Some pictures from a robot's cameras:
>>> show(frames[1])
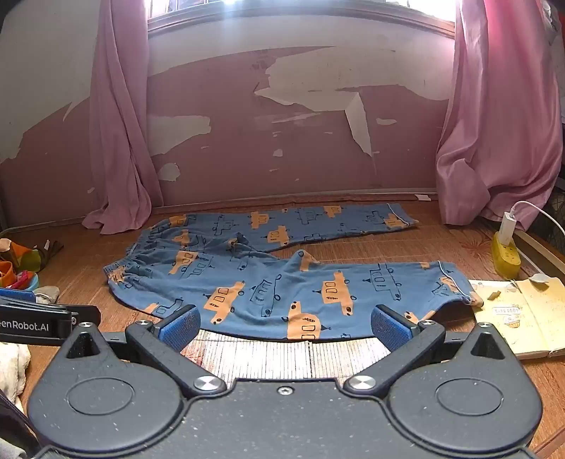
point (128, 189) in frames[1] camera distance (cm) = 68.9
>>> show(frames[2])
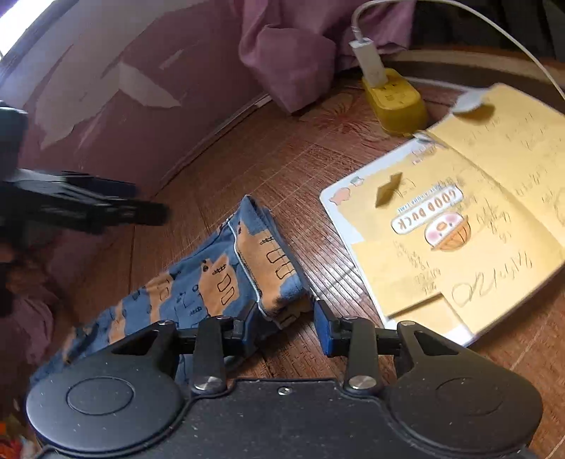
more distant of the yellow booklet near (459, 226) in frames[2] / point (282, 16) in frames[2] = point (282, 16) in frames[2]
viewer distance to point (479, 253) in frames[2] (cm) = 12.6
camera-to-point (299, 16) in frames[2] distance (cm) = 34.9
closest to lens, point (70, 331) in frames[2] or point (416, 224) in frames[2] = point (416, 224) in frames[2]
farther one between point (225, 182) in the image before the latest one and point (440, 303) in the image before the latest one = point (225, 182) in the image before the latest one
